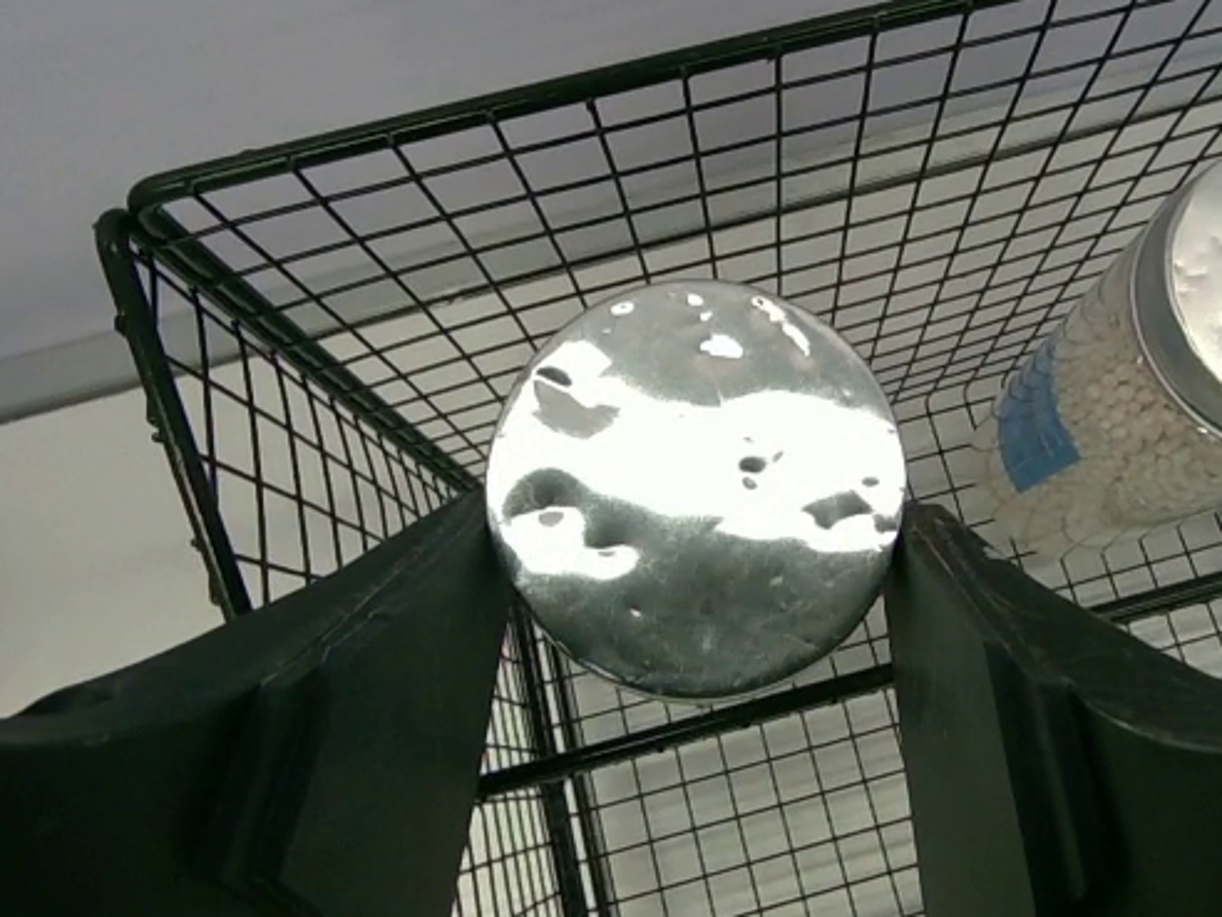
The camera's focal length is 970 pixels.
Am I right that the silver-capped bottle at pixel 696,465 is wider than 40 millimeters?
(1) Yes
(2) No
(1)
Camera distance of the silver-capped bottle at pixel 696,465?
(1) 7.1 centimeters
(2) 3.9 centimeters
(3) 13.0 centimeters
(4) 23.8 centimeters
(3)
